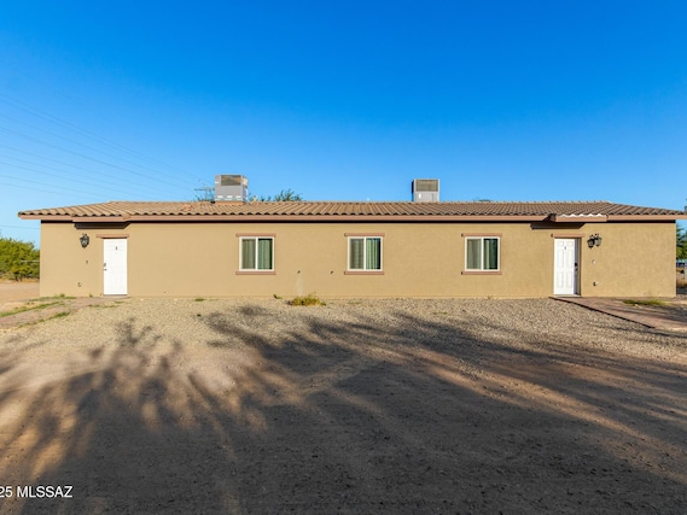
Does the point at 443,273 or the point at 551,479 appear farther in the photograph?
the point at 443,273

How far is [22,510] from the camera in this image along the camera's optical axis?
2.55m

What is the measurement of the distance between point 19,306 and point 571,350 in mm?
14049

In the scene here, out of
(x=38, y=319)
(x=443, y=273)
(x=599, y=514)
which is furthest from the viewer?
(x=443, y=273)

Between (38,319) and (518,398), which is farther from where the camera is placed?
(38,319)

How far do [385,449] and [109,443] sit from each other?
232 cm

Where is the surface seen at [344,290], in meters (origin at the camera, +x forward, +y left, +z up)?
(13.99, -0.05, -1.13)

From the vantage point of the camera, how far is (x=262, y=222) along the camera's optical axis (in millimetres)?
14088

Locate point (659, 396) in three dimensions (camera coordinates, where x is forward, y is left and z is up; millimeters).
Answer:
(4375, -3520, -1544)

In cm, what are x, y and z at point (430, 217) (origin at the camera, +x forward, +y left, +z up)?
(1362, -297, 135)

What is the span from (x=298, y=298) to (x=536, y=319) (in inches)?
273

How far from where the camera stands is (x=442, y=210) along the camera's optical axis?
48.5 ft

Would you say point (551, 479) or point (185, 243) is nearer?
point (551, 479)

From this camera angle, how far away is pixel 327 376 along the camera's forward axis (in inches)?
209

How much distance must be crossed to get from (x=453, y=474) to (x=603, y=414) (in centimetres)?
205

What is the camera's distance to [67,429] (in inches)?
146

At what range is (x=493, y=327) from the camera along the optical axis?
8674 millimetres

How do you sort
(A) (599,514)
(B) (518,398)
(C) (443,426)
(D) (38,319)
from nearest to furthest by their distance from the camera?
(A) (599,514) < (C) (443,426) < (B) (518,398) < (D) (38,319)

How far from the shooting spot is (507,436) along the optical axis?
11.3 feet

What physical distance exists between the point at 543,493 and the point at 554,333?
19.9 feet

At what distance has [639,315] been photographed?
389 inches

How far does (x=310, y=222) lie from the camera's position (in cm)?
1398

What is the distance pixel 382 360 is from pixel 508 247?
9.48 m
